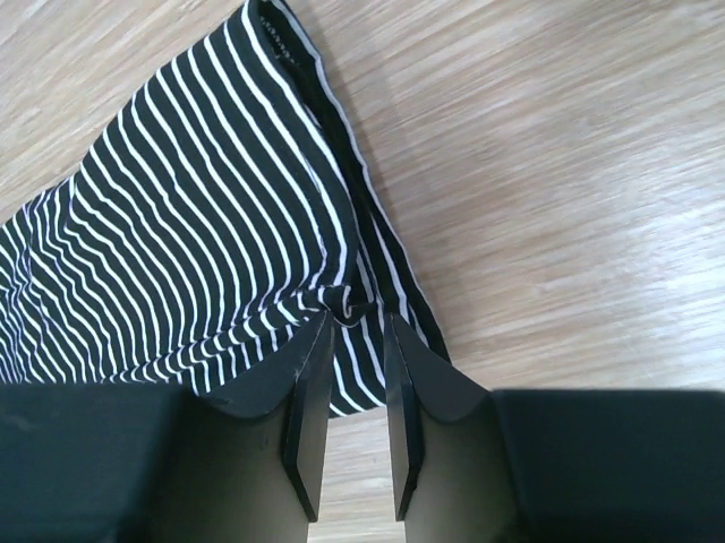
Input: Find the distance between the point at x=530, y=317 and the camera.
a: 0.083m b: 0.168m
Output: b: 0.168m
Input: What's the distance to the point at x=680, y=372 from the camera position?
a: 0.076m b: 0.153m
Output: b: 0.153m
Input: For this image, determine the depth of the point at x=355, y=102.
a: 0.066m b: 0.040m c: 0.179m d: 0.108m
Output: c: 0.179m
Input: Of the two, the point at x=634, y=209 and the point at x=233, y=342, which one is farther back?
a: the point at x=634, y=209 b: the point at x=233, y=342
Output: b: the point at x=233, y=342
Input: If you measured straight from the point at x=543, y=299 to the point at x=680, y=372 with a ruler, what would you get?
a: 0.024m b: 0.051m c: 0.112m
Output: b: 0.051m
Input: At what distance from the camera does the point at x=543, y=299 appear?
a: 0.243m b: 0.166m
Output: b: 0.166m
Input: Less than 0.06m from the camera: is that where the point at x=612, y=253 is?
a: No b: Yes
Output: a: No
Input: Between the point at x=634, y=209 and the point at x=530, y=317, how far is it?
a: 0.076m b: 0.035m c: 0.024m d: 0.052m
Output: d: 0.052m
